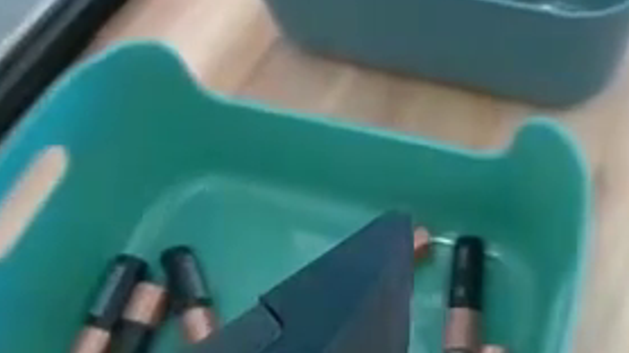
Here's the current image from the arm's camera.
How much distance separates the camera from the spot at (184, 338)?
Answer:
310 millimeters
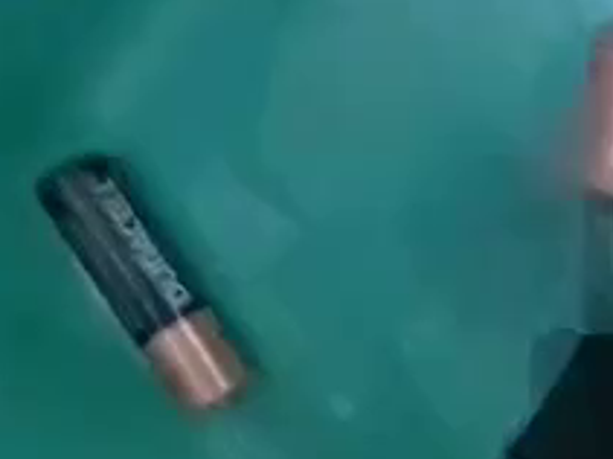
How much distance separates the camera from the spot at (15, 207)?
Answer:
180 millimeters
